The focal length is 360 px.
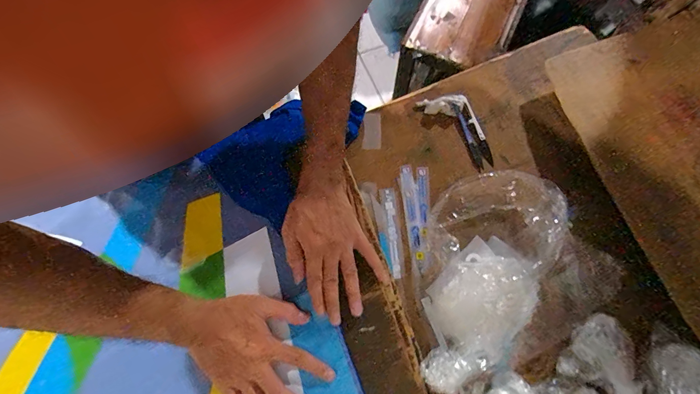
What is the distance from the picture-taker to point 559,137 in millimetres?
515

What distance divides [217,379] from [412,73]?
791 mm

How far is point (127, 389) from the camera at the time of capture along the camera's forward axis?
17.28 inches

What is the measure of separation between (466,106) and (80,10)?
1.687 ft

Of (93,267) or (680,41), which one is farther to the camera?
(680,41)

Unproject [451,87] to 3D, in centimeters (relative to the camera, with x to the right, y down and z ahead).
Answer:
(17.3, -18.6, 60.5)

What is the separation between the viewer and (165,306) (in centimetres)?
37.9

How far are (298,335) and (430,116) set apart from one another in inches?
14.73

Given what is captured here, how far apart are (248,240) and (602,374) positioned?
467 millimetres

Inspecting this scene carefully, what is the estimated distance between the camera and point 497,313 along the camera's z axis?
470mm

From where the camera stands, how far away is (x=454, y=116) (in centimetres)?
55.3

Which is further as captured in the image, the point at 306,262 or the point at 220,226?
the point at 220,226

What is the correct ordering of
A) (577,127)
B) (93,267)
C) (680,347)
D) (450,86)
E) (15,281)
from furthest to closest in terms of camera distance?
(450,86) > (577,127) > (680,347) > (93,267) > (15,281)

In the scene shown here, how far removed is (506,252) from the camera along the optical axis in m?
0.501

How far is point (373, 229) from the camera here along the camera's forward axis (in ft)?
1.696

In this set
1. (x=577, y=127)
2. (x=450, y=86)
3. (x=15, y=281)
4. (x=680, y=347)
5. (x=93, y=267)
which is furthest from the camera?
(x=450, y=86)

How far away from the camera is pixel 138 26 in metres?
0.439

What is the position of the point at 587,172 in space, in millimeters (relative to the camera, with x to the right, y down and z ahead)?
(326, -34, 487)

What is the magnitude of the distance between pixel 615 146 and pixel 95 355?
2.383 ft

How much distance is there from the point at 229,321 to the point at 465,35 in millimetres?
867

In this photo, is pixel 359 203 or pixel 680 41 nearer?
pixel 359 203

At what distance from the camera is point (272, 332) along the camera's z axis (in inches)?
17.17

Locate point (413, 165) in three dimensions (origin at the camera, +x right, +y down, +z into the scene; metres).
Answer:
(0.097, -0.049, 0.549)
